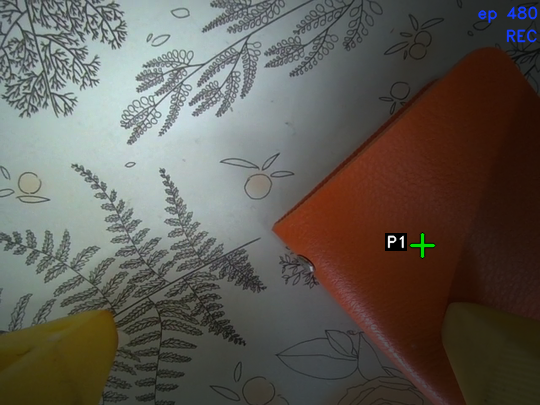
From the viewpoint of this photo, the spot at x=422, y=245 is 8.8 centimeters away.
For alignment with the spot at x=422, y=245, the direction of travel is right.
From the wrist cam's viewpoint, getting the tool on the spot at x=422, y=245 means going up.
